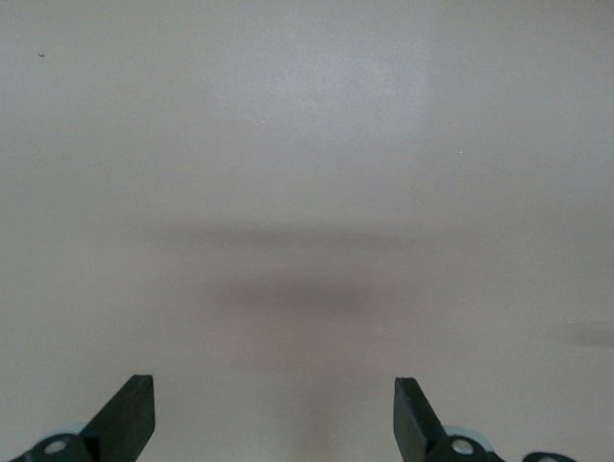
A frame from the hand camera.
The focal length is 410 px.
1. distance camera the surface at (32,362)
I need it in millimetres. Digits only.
638
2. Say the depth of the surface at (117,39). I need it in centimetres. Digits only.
54.3
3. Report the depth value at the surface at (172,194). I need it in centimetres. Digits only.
58.2
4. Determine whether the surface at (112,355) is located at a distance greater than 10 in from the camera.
yep
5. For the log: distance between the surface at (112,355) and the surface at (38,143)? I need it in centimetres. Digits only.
33.5
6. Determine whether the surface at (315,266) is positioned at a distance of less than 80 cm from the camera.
yep
